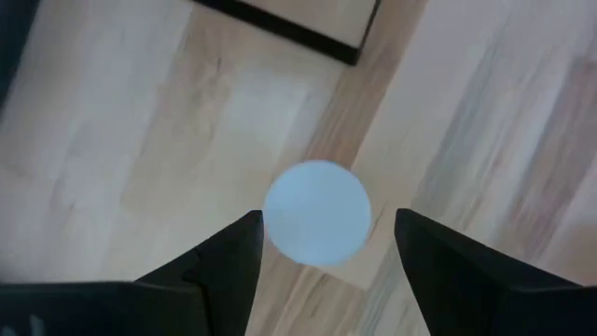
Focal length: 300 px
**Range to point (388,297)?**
about 19.4 cm

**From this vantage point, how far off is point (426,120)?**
about 18.6 cm

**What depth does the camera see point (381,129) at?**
about 18.8 cm

